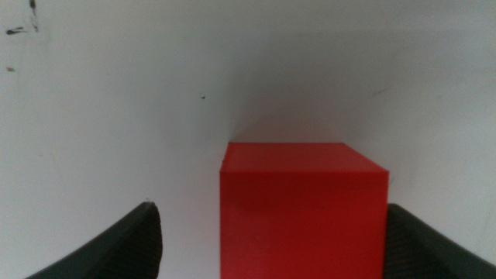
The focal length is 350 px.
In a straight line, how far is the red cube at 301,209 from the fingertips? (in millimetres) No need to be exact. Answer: The gap is 17 mm.
